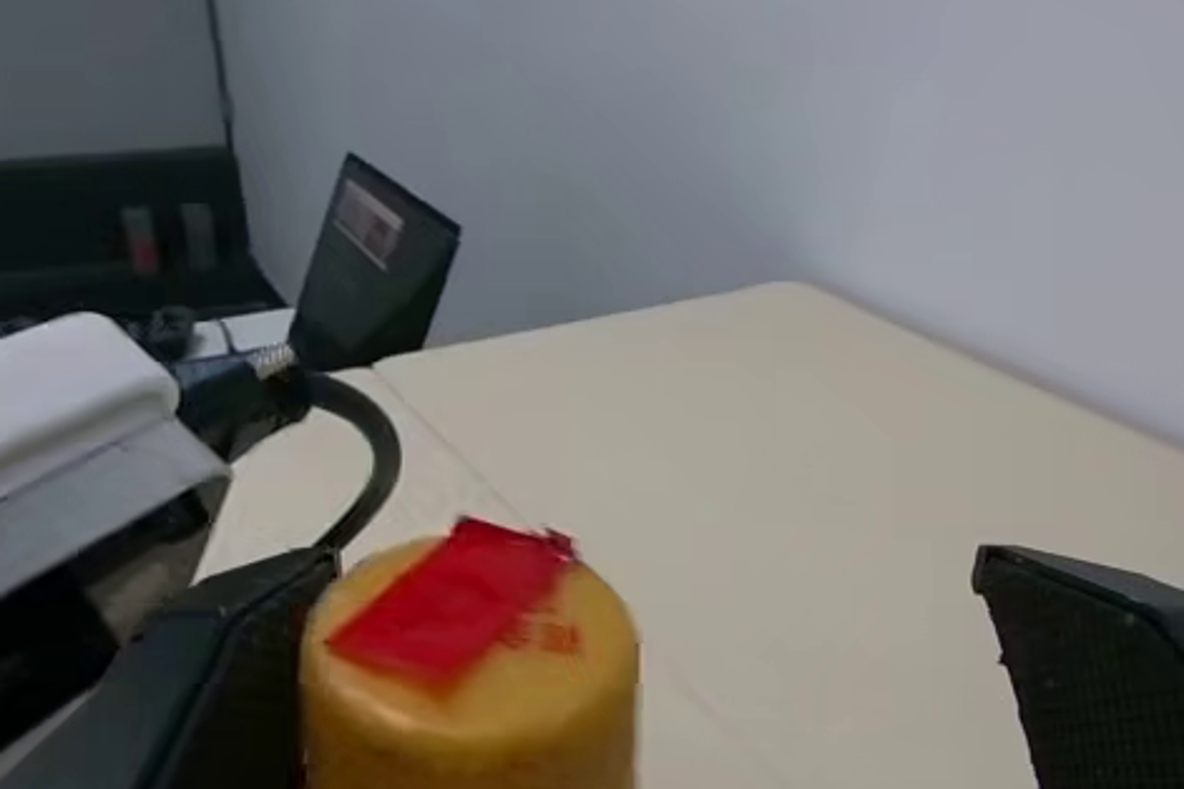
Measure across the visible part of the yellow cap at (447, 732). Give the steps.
Actual size ≈ 2.7 cm
Endpoints: (305, 732), (634, 732)
Apparent size = 634 − 305 = 329 px
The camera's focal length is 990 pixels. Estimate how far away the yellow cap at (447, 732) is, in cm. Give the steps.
Distance = focal length × actual size / apparent size = 990 × 2.7 / 329 = 8.1 cm
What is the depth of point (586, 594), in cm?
8.9
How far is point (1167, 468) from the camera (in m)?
0.58
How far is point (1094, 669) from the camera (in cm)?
8.0
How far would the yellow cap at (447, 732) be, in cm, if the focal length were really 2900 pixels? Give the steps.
Distance = focal length × actual size / apparent size = 2900 × 2.7 / 329 = 23.8 cm
